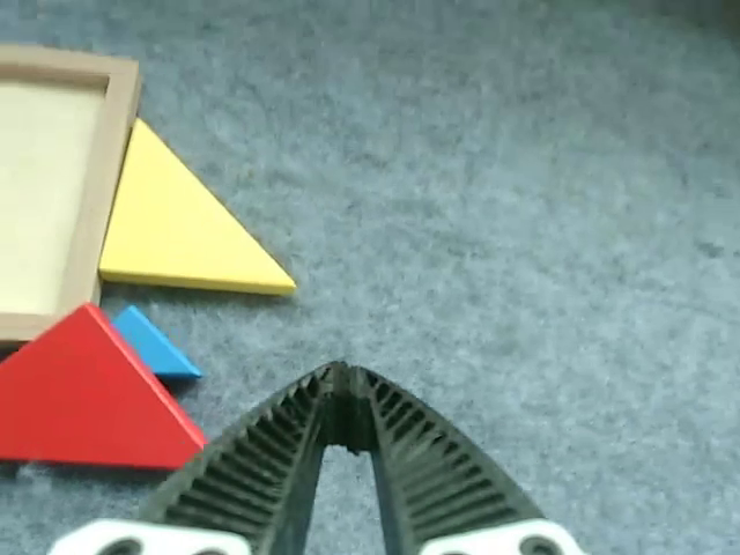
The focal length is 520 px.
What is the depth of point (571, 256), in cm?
24.0
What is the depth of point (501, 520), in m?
0.08
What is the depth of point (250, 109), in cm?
23.3
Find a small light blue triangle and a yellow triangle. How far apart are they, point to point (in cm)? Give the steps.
Small light blue triangle: at (160, 355), depth: about 17.4 cm
Yellow triangle: at (174, 236), depth: about 19.2 cm
Offset in the image plane: about 4.1 cm
Depth offset = 19.2 - 17.4 = 1.8 cm
Straight-line distance = sqrt(offset in the image plane^2 + depth offset^2) = sqrt(4.1^2 + 1.8^2) = 4.5 cm
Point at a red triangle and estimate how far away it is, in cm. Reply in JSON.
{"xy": [83, 401], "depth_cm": 15.7}
